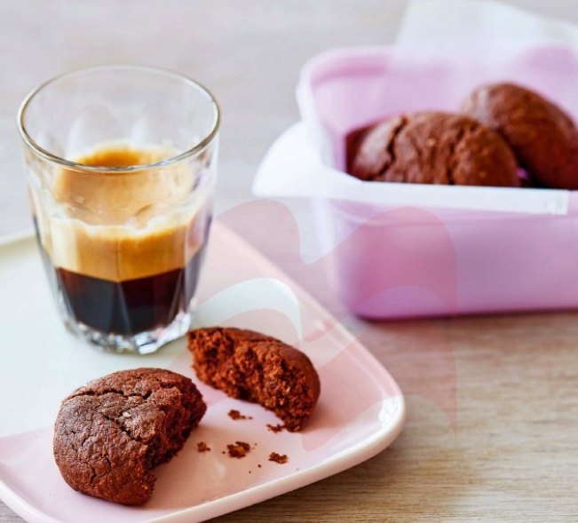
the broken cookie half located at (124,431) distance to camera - 454 millimeters.
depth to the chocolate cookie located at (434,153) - 542 millimeters.
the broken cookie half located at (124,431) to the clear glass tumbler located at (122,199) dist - 83 millimeters.
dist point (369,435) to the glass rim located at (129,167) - 120 millimeters.
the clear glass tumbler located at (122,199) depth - 490 millimeters.
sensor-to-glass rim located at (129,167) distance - 478 millimeters.
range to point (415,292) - 544 millimeters.
